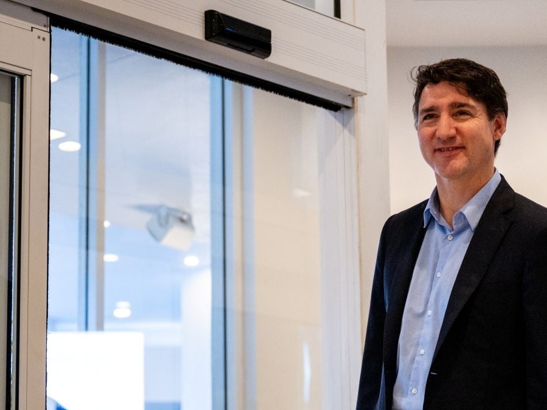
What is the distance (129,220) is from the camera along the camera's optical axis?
3.20 m

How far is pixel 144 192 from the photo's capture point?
3291mm

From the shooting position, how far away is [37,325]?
1906 mm

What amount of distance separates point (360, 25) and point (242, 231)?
0.82 m

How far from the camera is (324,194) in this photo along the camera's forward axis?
2.90 meters

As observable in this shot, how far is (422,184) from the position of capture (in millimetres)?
4464

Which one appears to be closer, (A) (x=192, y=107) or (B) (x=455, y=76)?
(B) (x=455, y=76)

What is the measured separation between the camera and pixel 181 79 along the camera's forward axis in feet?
9.47

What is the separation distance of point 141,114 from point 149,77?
36cm

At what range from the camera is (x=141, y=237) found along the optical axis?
3260mm

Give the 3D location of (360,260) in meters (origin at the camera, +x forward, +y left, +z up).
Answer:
(2.79, -0.28, -0.18)

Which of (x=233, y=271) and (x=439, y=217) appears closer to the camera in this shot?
(x=439, y=217)

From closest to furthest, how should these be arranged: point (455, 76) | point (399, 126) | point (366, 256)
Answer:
1. point (455, 76)
2. point (366, 256)
3. point (399, 126)

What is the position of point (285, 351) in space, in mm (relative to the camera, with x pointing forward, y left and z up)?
(2946, -42, -499)

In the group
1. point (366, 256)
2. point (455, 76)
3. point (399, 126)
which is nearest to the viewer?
point (455, 76)

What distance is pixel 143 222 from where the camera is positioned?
3236mm

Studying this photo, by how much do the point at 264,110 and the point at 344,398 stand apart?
3.18ft

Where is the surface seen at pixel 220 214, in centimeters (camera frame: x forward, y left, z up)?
(314, 19, -3)

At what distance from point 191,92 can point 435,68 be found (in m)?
1.22

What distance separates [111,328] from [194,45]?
1.11 metres

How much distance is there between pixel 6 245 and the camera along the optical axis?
6.23 feet

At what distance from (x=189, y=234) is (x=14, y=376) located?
1.43 m
